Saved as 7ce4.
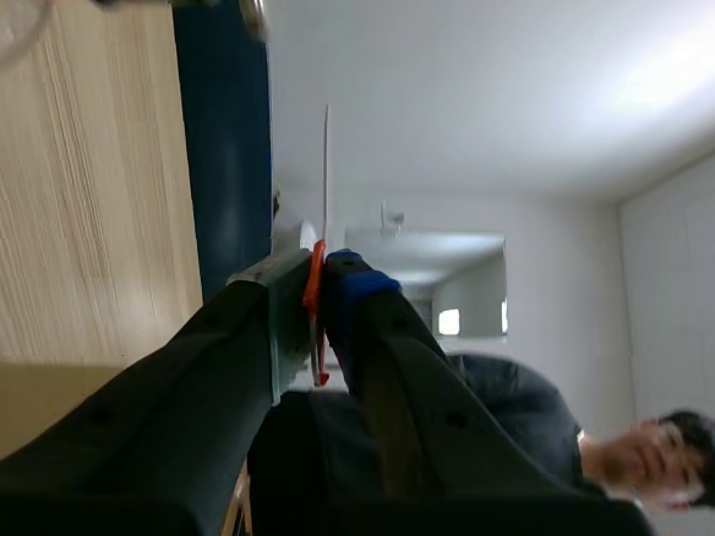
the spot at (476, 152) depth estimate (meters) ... 2.22
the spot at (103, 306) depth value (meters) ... 0.34
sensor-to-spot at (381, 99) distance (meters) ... 1.80
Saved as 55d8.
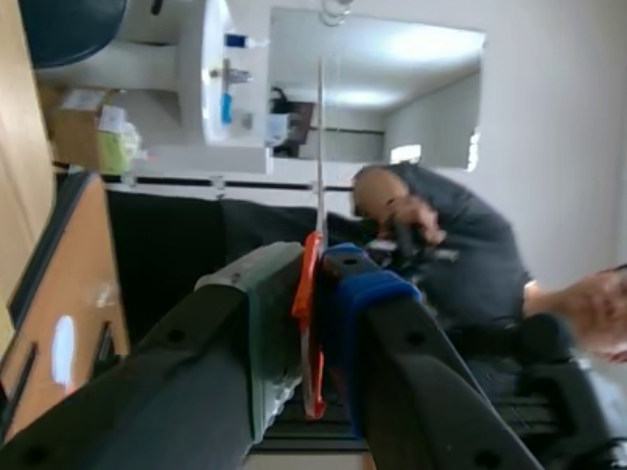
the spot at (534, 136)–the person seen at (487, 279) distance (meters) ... 1.76
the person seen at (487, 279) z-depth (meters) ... 1.13
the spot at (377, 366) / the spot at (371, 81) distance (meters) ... 3.08
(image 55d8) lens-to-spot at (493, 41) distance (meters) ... 2.62
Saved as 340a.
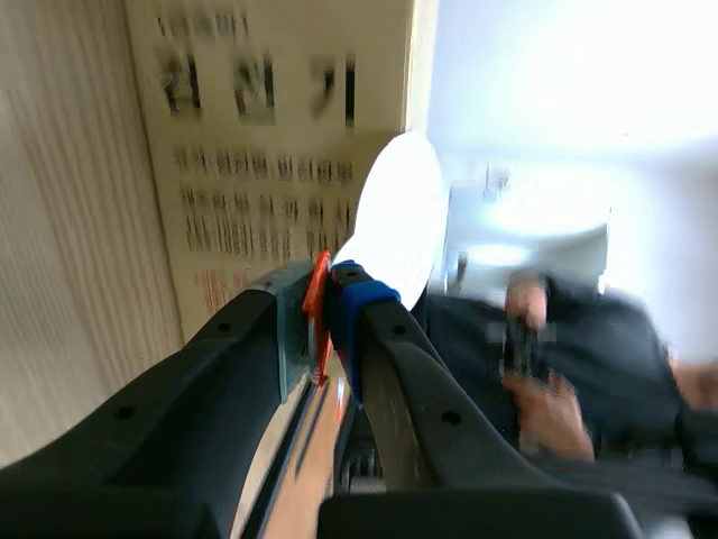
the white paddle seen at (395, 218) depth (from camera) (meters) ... 0.16
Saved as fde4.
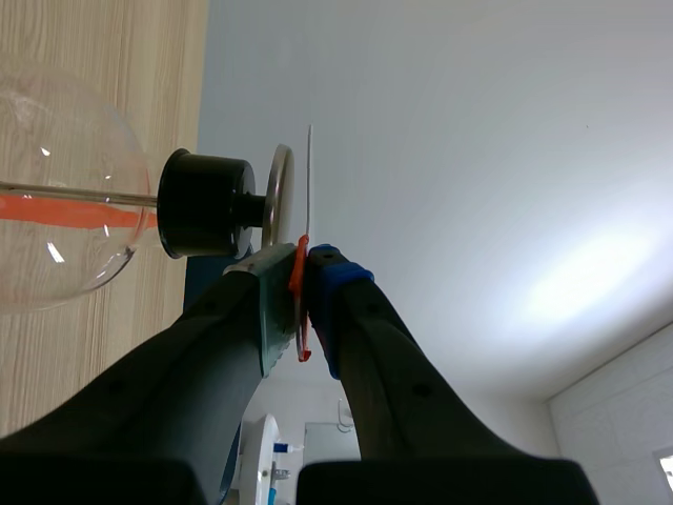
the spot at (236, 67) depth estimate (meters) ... 0.94
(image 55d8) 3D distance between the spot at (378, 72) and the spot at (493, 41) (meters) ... 0.58
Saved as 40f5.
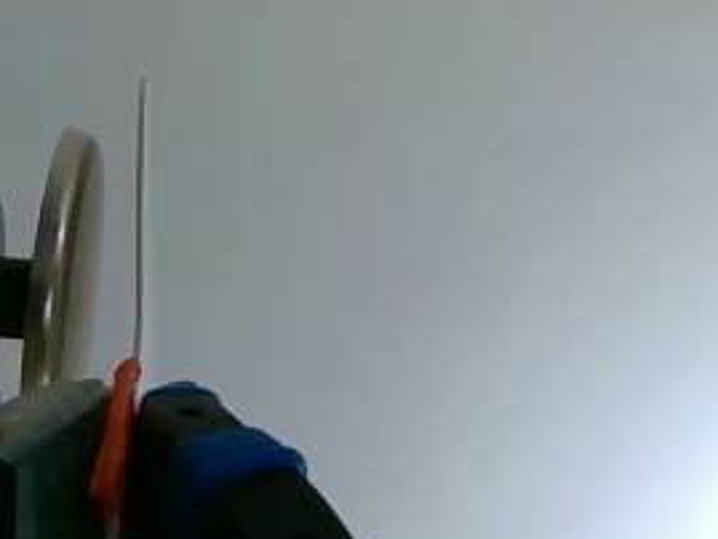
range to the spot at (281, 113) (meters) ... 1.14
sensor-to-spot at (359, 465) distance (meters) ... 1.64
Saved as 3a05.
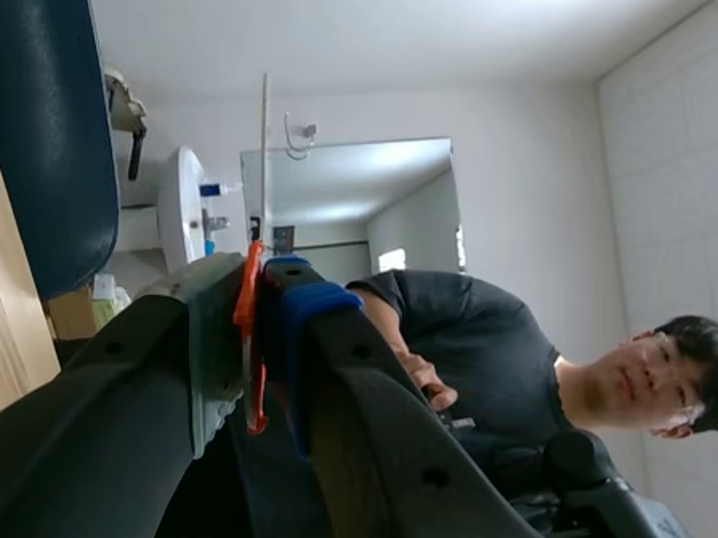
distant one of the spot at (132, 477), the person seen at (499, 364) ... person seen at (499, 364)
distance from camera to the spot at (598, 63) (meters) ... 2.69
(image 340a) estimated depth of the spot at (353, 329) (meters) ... 0.10
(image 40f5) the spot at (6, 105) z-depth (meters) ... 1.09
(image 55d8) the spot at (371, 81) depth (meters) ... 3.05
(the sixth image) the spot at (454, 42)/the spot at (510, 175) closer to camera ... spot at (454, 42)
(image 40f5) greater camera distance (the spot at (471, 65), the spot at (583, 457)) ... spot at (583, 457)
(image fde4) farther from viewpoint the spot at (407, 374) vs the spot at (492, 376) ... spot at (492, 376)
